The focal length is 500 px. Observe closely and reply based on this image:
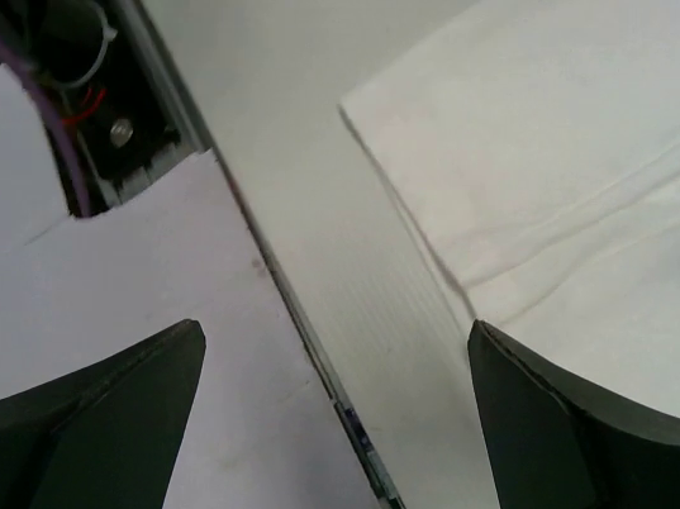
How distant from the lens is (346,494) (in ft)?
0.924

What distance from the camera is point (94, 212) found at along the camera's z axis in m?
0.374

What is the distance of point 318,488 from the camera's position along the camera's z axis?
0.946 ft

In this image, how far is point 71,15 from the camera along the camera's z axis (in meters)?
0.336

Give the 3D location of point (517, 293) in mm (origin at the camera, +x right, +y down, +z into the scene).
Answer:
(95, 21, 261)

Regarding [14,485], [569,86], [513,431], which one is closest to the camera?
[14,485]

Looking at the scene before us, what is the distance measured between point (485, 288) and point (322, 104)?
0.152 m

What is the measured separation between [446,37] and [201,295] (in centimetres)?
22.1

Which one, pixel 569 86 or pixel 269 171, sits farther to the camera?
pixel 269 171

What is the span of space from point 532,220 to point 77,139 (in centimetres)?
32.8

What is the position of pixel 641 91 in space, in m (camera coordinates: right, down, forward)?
(0.153, -0.083, 0.249)

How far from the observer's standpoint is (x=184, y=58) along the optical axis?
1.181 feet

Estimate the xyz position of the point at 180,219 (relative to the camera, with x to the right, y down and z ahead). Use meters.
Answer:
(-0.109, -0.024, 0.345)

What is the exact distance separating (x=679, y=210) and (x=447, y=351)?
135 mm

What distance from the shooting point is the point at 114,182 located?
1.212ft

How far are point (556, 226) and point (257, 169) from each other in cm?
18.7

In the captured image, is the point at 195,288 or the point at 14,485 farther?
the point at 195,288

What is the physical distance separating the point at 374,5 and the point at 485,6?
6.8 cm

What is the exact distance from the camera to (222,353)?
322 millimetres

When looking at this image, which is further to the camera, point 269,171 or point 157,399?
point 269,171

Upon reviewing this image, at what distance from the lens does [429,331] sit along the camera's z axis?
0.908ft

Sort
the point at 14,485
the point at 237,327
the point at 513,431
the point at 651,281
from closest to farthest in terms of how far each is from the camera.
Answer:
the point at 14,485 → the point at 513,431 → the point at 651,281 → the point at 237,327

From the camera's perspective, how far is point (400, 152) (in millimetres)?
293
